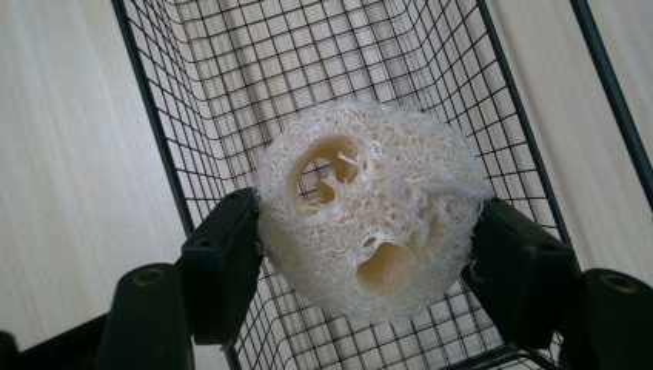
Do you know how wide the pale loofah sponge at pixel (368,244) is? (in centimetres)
5 centimetres
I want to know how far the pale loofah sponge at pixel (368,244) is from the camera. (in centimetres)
8 centimetres
